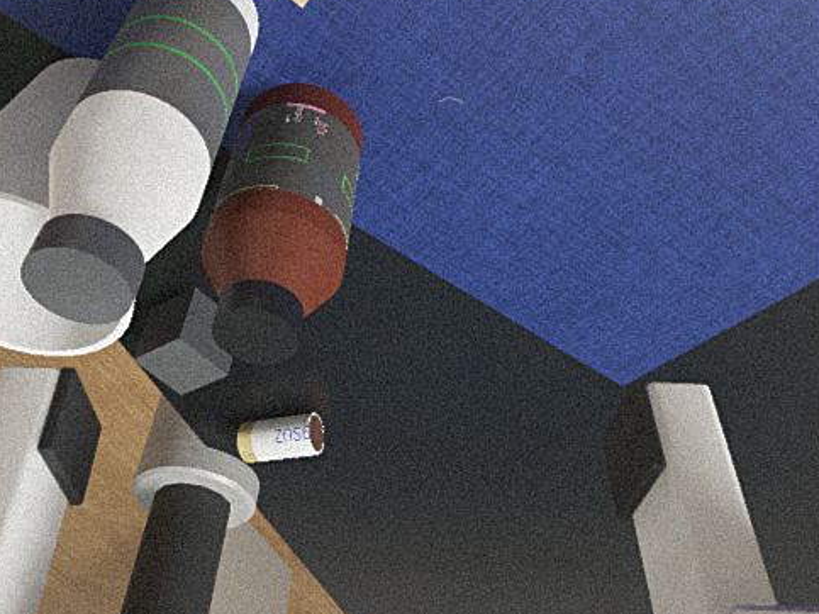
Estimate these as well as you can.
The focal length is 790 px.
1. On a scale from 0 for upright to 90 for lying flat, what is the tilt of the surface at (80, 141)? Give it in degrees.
19
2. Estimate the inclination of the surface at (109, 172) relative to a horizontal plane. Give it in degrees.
71
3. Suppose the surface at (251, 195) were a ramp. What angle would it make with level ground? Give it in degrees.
90
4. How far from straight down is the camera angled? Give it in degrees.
48
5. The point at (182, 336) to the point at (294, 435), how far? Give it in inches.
4.7
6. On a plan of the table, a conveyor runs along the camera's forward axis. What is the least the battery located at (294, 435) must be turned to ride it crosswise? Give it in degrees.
17
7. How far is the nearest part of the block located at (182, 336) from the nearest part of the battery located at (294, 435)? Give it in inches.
2.8
